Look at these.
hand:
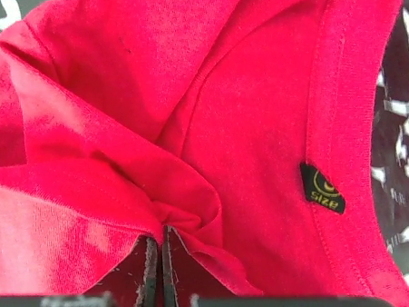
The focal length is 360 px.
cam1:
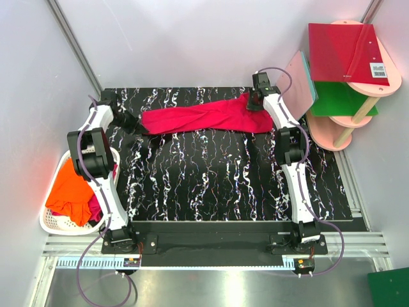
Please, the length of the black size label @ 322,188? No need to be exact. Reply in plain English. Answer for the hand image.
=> From one end to the other, the black size label @ 322,188 is roughly 2 cm.
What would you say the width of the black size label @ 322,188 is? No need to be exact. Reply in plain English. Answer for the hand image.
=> The true width of the black size label @ 322,188 is 1 cm.
